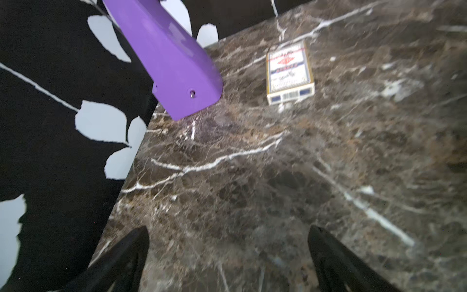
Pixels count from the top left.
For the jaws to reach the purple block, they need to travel 0.079 meters left, 0.076 meters up and 0.184 meters forward.
